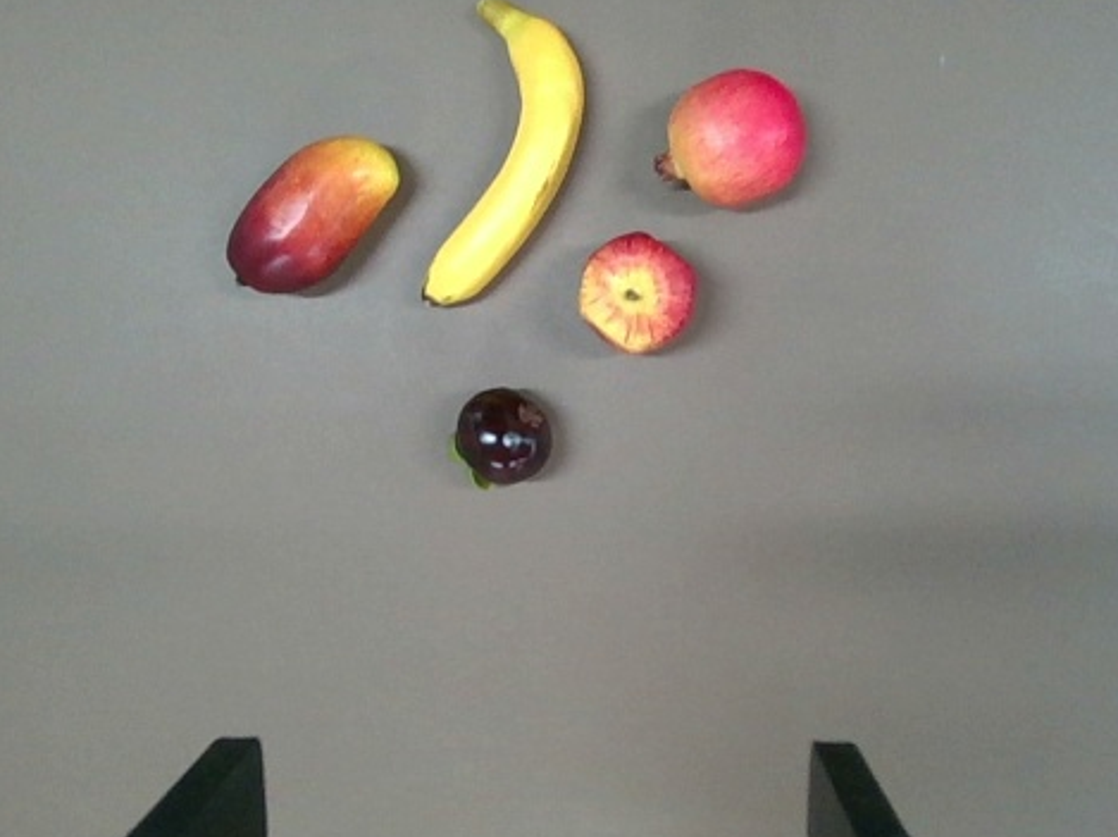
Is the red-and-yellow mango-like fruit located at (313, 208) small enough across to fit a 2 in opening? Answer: No.
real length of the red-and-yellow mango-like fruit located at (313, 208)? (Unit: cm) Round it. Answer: 12 cm.
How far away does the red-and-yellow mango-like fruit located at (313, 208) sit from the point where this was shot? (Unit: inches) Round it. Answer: 22 in.
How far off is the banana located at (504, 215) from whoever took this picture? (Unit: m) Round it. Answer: 0.55 m.
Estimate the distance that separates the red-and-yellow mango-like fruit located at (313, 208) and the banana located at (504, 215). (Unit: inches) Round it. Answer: 5 in.
